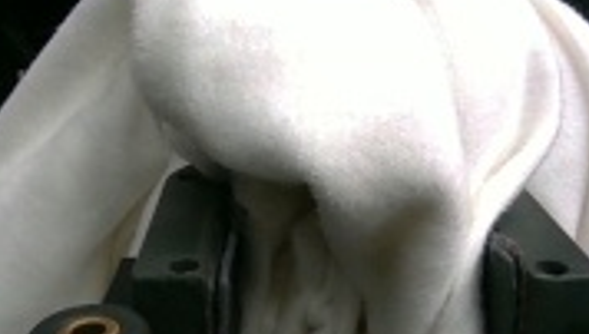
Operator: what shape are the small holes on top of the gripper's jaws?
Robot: round
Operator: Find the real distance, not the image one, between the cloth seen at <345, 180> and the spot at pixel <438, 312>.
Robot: I'd say 0.8 inches.
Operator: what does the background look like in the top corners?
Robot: very dark, almost black
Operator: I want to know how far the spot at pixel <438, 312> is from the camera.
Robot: About 3.3 inches from the camera.
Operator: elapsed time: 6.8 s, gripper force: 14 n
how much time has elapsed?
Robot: 6.8 s have elapsed.
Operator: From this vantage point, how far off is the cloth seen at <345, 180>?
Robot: The camera is 3.1 inches from the cloth seen at <345, 180>.
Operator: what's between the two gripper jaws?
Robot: a bunched-up piece of white fabric is between the jaws.
